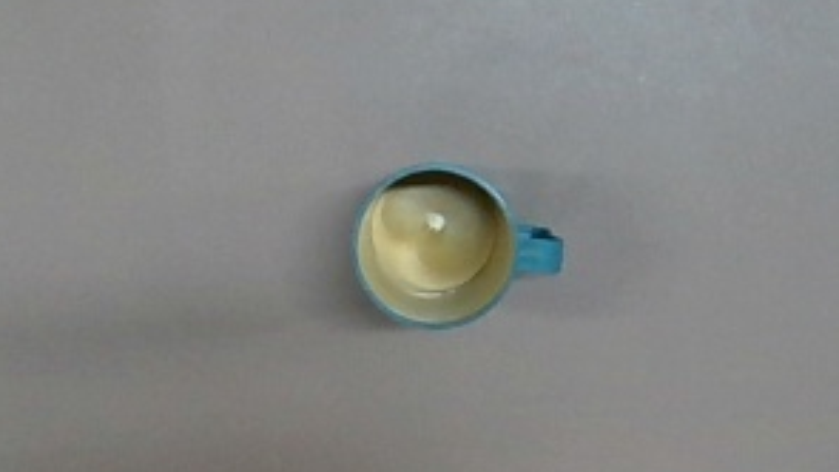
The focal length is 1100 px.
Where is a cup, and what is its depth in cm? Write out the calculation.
Pixel: (439, 243)
Opposite edges: (407, 169), (488, 310)
Span in pixels = √((488 - 407)² + (310 - 169)²) = 163 px
Physical span ≈ 9.1 cm
Distance = focal length × physical span / span in pixels = 1100 × 9.1 / 163 = 61.4 cm
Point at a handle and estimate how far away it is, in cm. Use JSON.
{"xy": [541, 248], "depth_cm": 60.1}
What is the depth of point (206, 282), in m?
0.643
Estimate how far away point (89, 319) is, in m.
0.648
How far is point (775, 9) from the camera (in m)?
0.608
